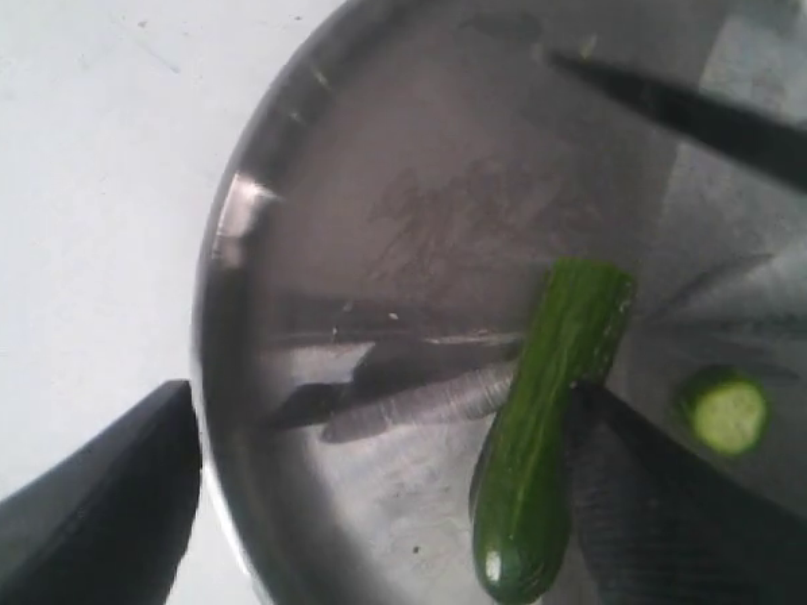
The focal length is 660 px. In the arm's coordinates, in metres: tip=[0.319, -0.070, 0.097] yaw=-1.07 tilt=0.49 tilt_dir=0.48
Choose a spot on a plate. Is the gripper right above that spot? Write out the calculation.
Plate: pixel (389, 200)
Spot straight below the gripper: (375, 391)
Gap right in the image ≈ 0.005 m
Gap up in the image ≈ 0.060 m
Image right, in the arm's axes = (cos(yaw), sin(yaw)) = (cos(-1.07), sin(-1.07)) = (0.480, -0.877)
Image up, in the arm's axes = (-sin(yaw), cos(yaw)) = (0.877, 0.480)
Move = gap right × image right + gap up × image up = 0.005 × (0.480, -0.877) + 0.060 × (0.877, 0.480) = (0.055, 0.024) m
New position = tip + move = (0.319, -0.070) + (0.055, 0.024) = (0.374, -0.046) m
Length of the move = √(0.055² + 0.024²) = 0.060 m
Lined up (within 0.02 m)? 0.060 ≥ 0.02, so no
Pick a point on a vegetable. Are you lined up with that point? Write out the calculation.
Vegetable: pixel (544, 430)
Spot straight below the gripper: (375, 391)
Gap right in the image ≈ 0.042 m
Gap up in the image ≈ -0.006 m
Image right, in the arm's axes = (cos(yaw), sin(yaw)) = (cos(-1.07), sin(-1.07)) = (0.480, -0.877)
Image up, in the arm's axes = (-sin(yaw), cos(yaw)) = (0.877, 0.480)
Move = gap right × image right + gap up × image up = 0.042 × (0.480, -0.877) + (-0.006) × (0.877, 0.480) = (0.015, -0.040) m
New position = tip + move = (0.319, -0.070) + (0.015, -0.040) = (0.334, -0.110) m
Length of the move = √(0.015² + (-0.040)²) = 0.043 m
Lined up (within 0.02 m)? 0.043 ≥ 0.02, so no
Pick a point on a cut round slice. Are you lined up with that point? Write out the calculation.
Cut round slice: pixel (726, 412)
Spot straight below the gripper: (375, 391)
Gap right in the image ≈ 0.105 m
Gap up in the image ≈ -0.005 m
Image right, in the arm's axes = (cos(yaw), sin(yaw)) = (cos(-1.07), sin(-1.07)) = (0.480, -0.877)
Image up, in the arm's axes = (-sin(yaw), cos(yaw)) = (0.877, 0.480)
Move = gap right × image right + gap up × image up = 0.105 × (0.480, -0.877) + (-0.005) × (0.877, 0.480) = (0.046, -0.094) m
New position = tip + move = (0.319, -0.070) + (0.046, -0.094) = (0.365, -0.164) m
Length of the move = √(0.046² + (-0.094)²) = 0.105 m
Lined up (within 0.02 m)? 0.105 ≥ 0.02, so no
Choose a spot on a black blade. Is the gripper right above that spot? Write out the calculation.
Black blade: pixel (699, 111)
Spot straight below the gripper: (375, 391)
Gap right in the image ≈ 0.103 m
Gap up in the image ≈ 0.087 m
Image right, in the arm's axes = (cos(yaw), sin(yaw)) = (cos(-1.07), sin(-1.07)) = (0.480, -0.877)
Image up, in the arm's axes = (-sin(yaw), cos(yaw)) = (0.877, 0.480)
Move = gap right × image right + gap up × image up = 0.103 × (0.480, -0.877) + 0.087 × (0.877, 0.480) = (0.126, -0.049) m
New position = tip + move = (0.319, -0.070) + (0.126, -0.049) = (0.445, -0.119) m
Length of the move = √(0.126² + (-0.049)²) = 0.135 m
Lined up (within 0.02 m)? 0.135 ≥ 0.02, so no
